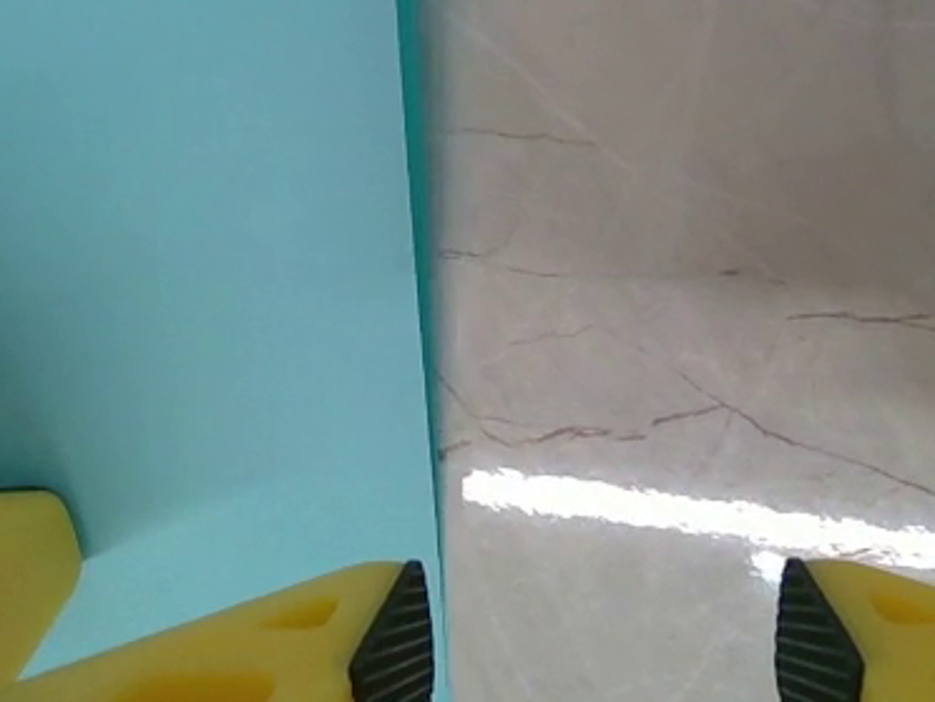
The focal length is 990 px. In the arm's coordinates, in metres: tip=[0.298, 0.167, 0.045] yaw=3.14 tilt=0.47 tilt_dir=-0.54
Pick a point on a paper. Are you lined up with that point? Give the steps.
Paper: at (124, 134)
Where the gripper would land: (714, 455)
Offset right in the image ≈ -0.080 m
Offset up in the image ≈ 0.039 m
Image right, in the arm's axes = (cos(yaw), sin(yaw)) = (cos(3.14), sin(3.14)) = (-1.000, 0.002)
Image up, in the arm's axes = (-sin(yaw), cos(yaw)) = (-0.002, -1.000)
Move = offset right × image right + offset up × image up = -0.080 × (-1.000, 0.002) + 0.039 × (-0.002, -1.000) = (0.080, -0.039) m
Target = tip + move = (0.298, 0.167) + (0.080, -0.039) = (0.378, 0.128) m
Length of the move = √(0.080² + (-0.039)²) = 0.089 m
Lined up (within 0.02 m)? 0.089 ≥ 0.02, so no
